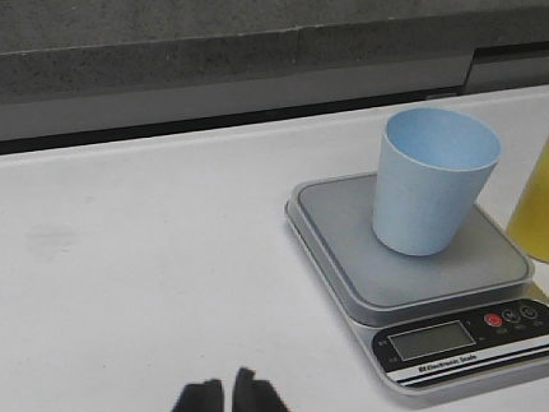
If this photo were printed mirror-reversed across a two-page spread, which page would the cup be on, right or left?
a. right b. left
b.
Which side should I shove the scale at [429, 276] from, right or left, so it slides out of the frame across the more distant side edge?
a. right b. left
a.
